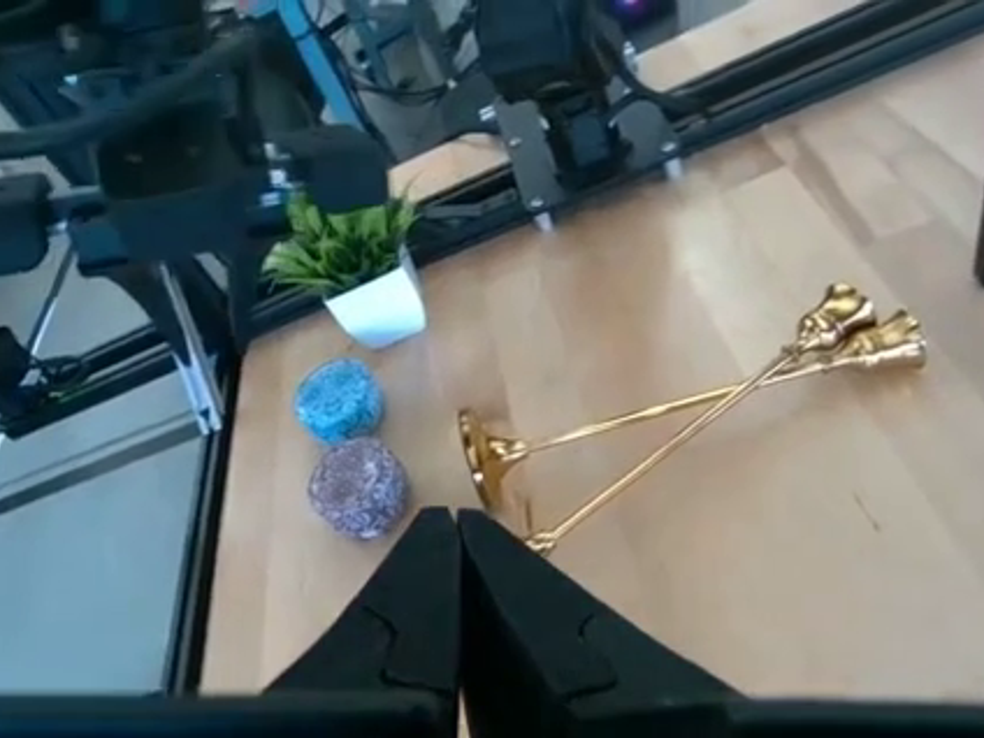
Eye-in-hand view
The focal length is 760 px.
State whether the gold stem at pixel <787, 358> appears left or right of the gripper.
A) right B) left
Answer:
A
How far in front of the tool tip does the gold stem at pixel <787, 358> sit along the gripper's pointing direction, ignoring sideways offset?
A) 129.3 centimeters B) 267.0 centimeters C) 62.6 centimeters D) 30.3 centimeters
Answer:
D
